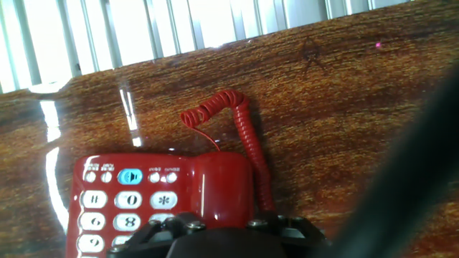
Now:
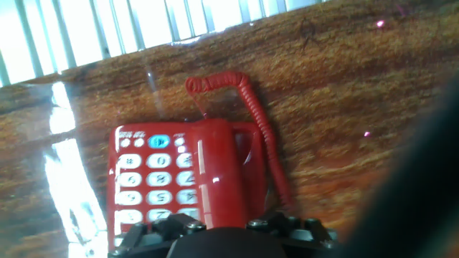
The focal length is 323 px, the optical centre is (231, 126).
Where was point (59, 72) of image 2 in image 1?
[21, 90]
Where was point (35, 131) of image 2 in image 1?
out of view
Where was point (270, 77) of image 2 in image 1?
[266, 103]
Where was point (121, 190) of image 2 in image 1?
[82, 233]
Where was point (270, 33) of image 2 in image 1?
[267, 53]
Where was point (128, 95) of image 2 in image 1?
[99, 119]
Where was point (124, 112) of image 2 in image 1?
[94, 139]
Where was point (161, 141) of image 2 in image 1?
[134, 176]
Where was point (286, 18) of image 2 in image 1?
[286, 37]
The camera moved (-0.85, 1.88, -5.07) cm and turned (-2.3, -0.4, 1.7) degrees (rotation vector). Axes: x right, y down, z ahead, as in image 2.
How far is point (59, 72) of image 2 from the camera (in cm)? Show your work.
Match in image 1: (21, 90)
Lens distortion: small
Corrected for the turn = (21, 90) rotated by (2.3, 0.4, -1.7) degrees = (22, 83)
Parallax in x = 22 - 59 = -37 px
Pixels from centre = 22 - 231 = -209 px
Depth = (focal length · move right - pixels from centre · move ahead) / parallax = (323 · (-0.85) - (-209) · (-5.07)) / (-37) = (-274.55 - 1059.63) / (-37) = -1334.18 / (-37) = 36.1 cm
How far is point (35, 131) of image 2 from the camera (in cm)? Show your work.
Match in image 1: out of view, so can't triangulate
Depth by eye ≈ 36.8 cm
